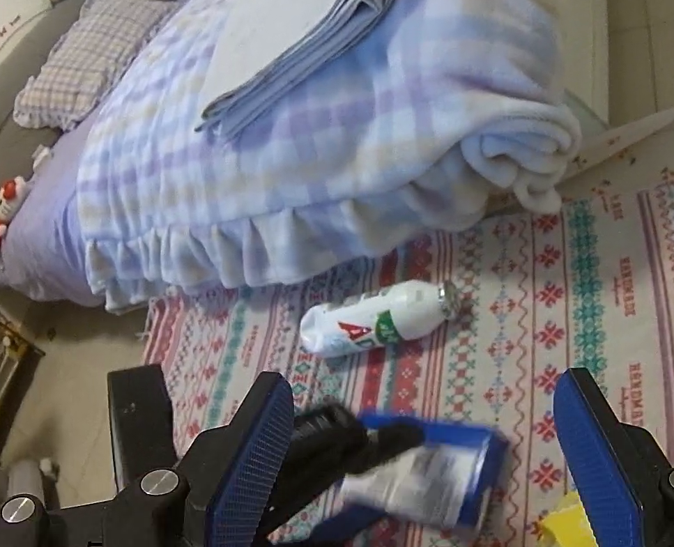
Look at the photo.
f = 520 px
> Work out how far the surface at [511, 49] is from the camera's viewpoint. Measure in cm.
23.3
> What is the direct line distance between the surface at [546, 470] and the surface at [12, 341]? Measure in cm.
195.6
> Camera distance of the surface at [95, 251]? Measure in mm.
602
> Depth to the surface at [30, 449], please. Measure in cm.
139.3
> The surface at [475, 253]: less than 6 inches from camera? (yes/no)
no
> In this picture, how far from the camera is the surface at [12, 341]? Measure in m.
1.660
